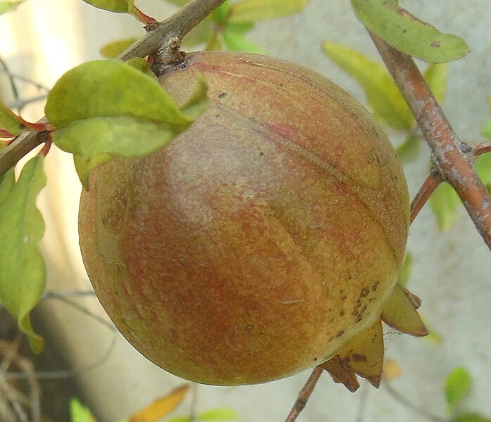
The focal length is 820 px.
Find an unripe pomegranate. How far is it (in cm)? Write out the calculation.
Position in the image: (249, 227)
Opposite edges: (141, 351), (358, 103)
Apparent span = √((358 - 141)² + (351 - 103)²) = 330 px
Actual span ≈ 6.8 cm
Depth = focal length · actual span / apparent span = 820 · 6.8 / 330 = 16.9 cm
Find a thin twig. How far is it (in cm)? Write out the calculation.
Position in the image: (423, 195)
Opposite edges: (409, 221), (437, 174)
Apparent span = √((437 - 409)² + (221 - 174)²) = 55 px
Actual span ≈ 1.4 cm
Depth = focal length · actual span / apparent span = 820 · 1.4 / 55 = 20.9 cm
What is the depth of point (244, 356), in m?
0.173
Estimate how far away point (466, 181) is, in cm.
18.8
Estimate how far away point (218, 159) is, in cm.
16.4
